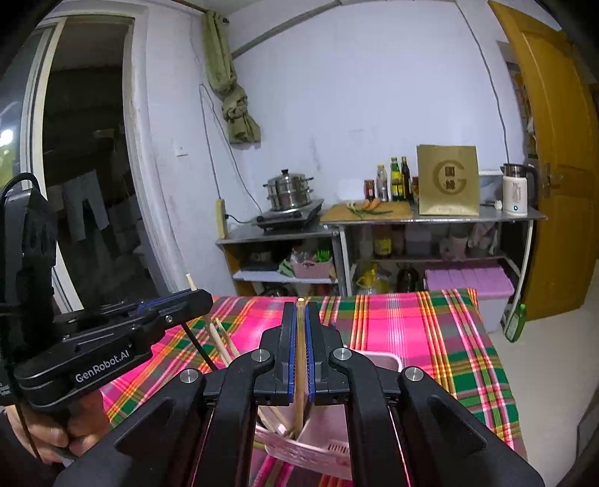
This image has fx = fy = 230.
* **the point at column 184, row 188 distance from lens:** 1096 millimetres
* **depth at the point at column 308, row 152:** 1405 millimetres
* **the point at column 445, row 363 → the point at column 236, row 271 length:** 1331 millimetres
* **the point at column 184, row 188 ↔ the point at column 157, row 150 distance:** 264 millimetres
